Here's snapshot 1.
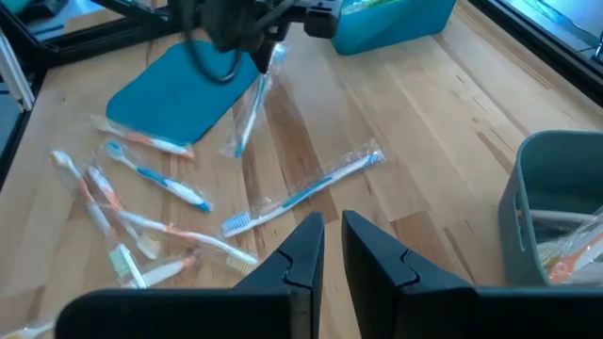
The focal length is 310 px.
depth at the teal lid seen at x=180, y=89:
45.6 cm.
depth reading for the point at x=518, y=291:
3.5 cm.
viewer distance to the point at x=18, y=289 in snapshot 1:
31.0 cm.
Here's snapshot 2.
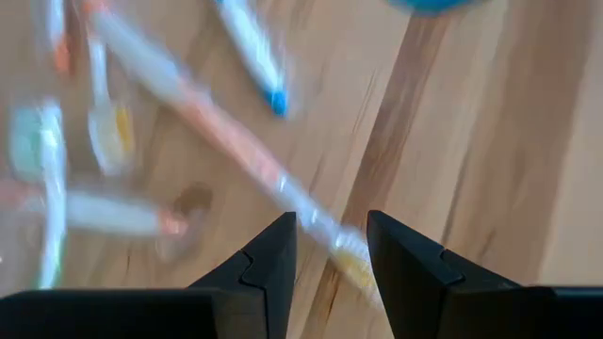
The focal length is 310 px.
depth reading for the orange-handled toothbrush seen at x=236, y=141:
14.1 cm.
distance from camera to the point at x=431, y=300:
6.2 cm.
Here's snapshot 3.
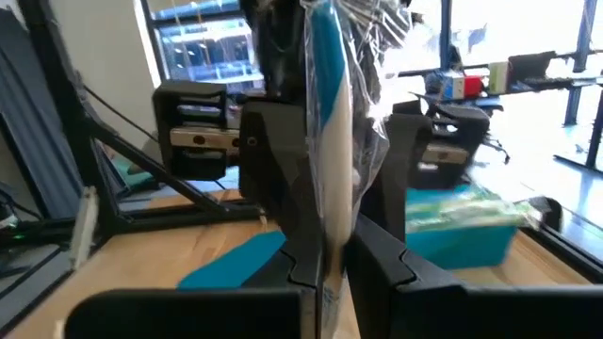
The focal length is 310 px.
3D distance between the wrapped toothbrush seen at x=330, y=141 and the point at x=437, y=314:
5.3 cm.
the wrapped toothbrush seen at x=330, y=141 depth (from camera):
8.6 cm.
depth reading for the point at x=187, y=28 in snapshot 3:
320.1 cm.
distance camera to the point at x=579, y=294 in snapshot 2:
3.5 cm.
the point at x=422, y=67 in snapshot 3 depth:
335.3 cm.
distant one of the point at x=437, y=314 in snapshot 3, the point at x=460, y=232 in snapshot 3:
The point at x=460, y=232 in snapshot 3.
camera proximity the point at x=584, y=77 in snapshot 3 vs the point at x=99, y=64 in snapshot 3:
The point at x=584, y=77 in snapshot 3.
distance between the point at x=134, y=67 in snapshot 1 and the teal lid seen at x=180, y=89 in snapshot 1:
12.5 cm.
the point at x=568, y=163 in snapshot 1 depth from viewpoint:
25.2 cm.
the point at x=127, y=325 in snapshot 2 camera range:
3.5 cm.
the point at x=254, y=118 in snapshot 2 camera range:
14.4 cm.
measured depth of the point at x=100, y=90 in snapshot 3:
309.3 cm.
